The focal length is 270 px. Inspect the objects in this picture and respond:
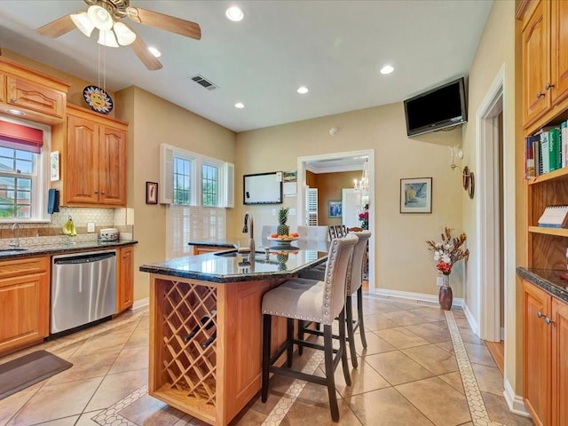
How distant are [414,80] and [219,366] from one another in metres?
3.76

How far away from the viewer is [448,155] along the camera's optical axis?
148 inches

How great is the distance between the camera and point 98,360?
2.28 metres

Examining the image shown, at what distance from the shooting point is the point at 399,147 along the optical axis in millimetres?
4086

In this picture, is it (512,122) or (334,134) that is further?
(334,134)

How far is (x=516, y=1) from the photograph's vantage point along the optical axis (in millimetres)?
1702

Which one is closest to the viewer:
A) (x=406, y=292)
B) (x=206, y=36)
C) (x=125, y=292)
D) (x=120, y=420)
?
(x=120, y=420)

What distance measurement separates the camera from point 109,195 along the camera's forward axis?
11.2 feet

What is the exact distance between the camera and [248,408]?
1697 millimetres

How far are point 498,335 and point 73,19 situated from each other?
4410 mm

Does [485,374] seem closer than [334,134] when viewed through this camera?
Yes

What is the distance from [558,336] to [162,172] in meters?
4.20

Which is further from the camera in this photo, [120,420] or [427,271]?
[427,271]

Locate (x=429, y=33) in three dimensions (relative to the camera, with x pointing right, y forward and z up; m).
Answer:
(1.38, 2.53, 1.70)

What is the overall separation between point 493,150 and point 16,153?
195 inches

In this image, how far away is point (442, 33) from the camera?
2.53 m

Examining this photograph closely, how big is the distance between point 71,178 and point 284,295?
2908 mm

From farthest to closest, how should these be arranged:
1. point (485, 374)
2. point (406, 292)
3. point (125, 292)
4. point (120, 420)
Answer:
point (406, 292), point (125, 292), point (485, 374), point (120, 420)

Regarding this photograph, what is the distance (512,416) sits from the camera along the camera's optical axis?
1638 mm

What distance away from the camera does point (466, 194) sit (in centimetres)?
339

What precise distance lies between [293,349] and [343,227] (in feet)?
16.8

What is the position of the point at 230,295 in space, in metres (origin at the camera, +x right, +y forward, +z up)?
(-0.30, 1.51, -0.46)

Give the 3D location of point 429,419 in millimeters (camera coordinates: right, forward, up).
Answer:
(880, 1620, -1252)
